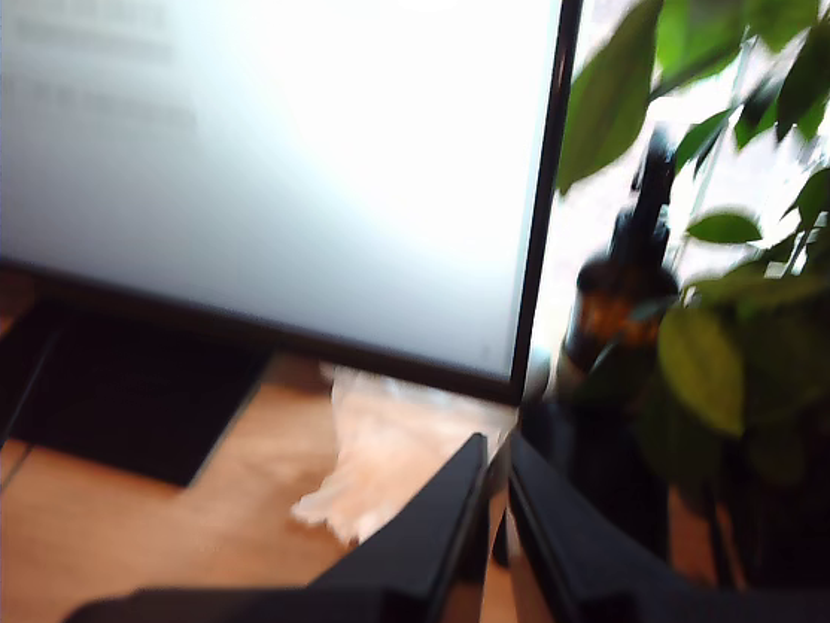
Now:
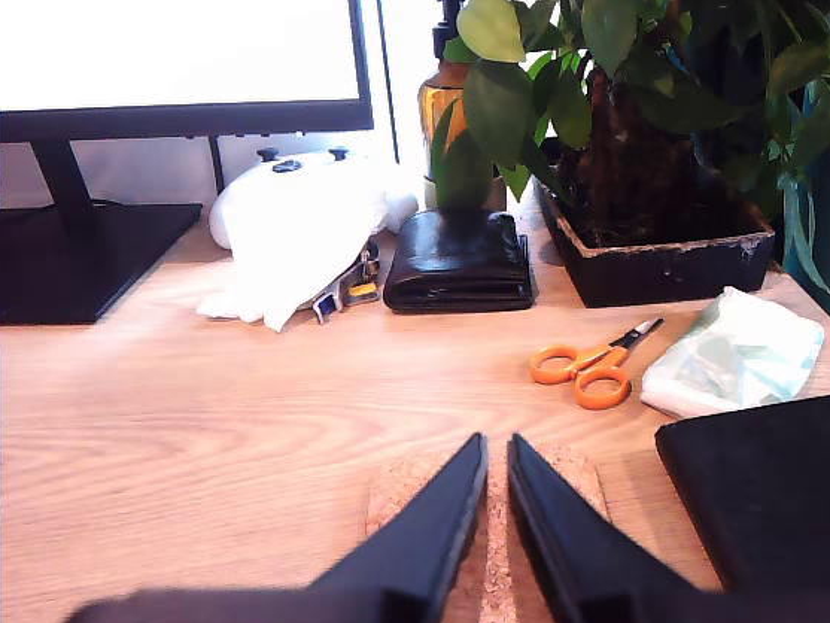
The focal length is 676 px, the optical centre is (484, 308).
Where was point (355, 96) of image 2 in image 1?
[505, 373]
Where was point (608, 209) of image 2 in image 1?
[779, 530]
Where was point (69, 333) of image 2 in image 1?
[157, 500]
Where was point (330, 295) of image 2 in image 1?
hidden
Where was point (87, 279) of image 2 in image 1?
[185, 404]
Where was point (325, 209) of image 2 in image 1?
[446, 424]
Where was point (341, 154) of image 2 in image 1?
hidden
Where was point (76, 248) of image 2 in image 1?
[179, 338]
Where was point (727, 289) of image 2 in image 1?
out of view
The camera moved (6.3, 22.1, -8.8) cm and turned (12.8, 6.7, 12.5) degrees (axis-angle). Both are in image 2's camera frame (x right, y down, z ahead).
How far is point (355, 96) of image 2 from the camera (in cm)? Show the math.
Match in image 1: (505, 373)
Lens distortion: small
With the camera's turn undone = (505, 373) rotated by (-12.8, -6.7, -12.5) degrees = (457, 533)
Shift in y = 533 − 96 = 437 px
Pixels from centre = 533 − 308 = 225 px
Depth = (focal length × move down − pixels from centre × move ahead) ÷ shift = (676 × 22.1 − 225 × (-8.8)) ÷ 437 = (14939.6 − (-1980)) ÷ 437 = 16919.6 ÷ 437 = 38.7 cm
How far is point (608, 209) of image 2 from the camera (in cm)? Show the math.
Match in image 1: (779, 530)
Lens distortion: small
With the camera's turn undone = (779, 530) rotated by (-12.8, -6.7, -12.5) degrees = (770, 629)
Shift in y = 629 − 209 = 420 px
Pixels from centre = 629 − 308 = 321 px
Depth = (focal length × move down − pixels from centre × move ahead) ÷ shift = (676 × 22.1 − 321 × (-8.8)) ÷ 420 = (14939.6 − (-2824.8)) ÷ 420 = 17764.4 ÷ 420 = 42.3 cm
